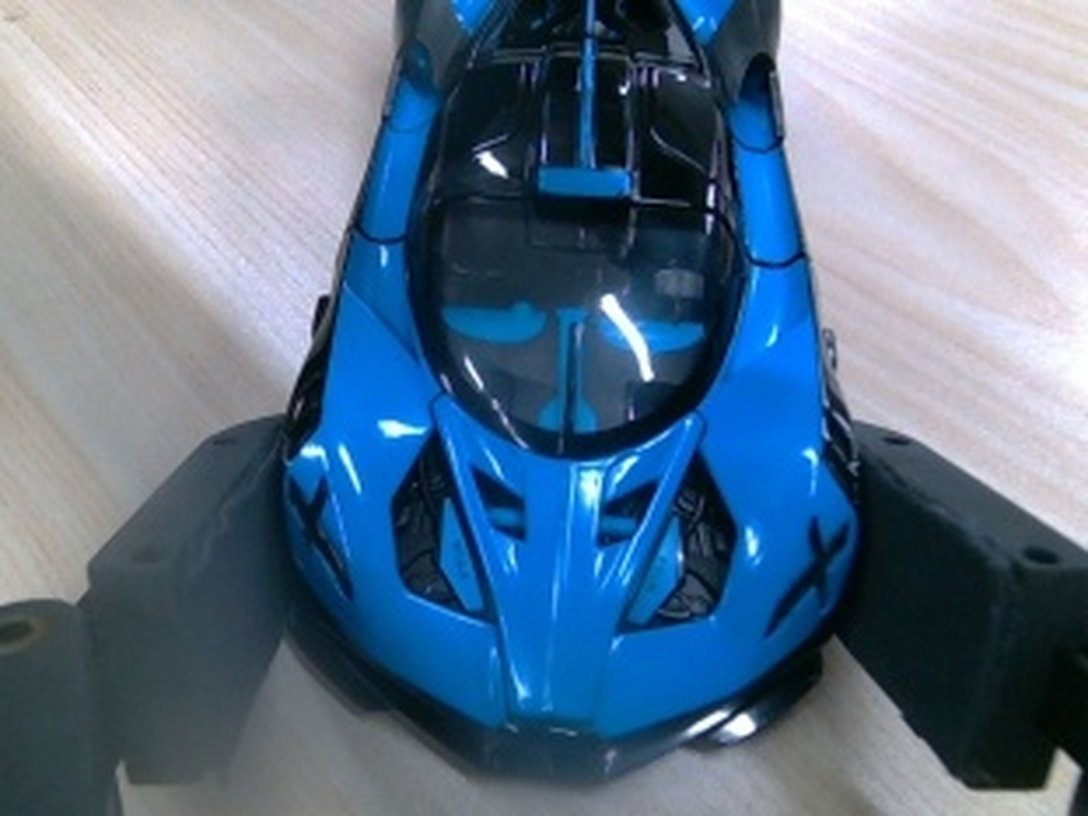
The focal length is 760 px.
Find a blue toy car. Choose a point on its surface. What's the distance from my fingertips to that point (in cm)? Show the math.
Where the fingertips would meet: at (541, 463), depth ≈ 11.2 cm
Blue toy car: at (571, 464), depth ≈ 8.8 cm
Forward = object depth − fingertip depth = 8.8 − 11.2 = -2.4 cm
Right of the fingertips ≈ 0.2 cm
Down from the fingertips ≈ -0.1 cm
Total distance = √(forward² + right² + down²) = √((-2.4)² + 0.2² + (-0.1)²) = 2.4 cm
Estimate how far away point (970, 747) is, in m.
0.06
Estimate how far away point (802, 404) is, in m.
0.09
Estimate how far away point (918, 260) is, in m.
0.13
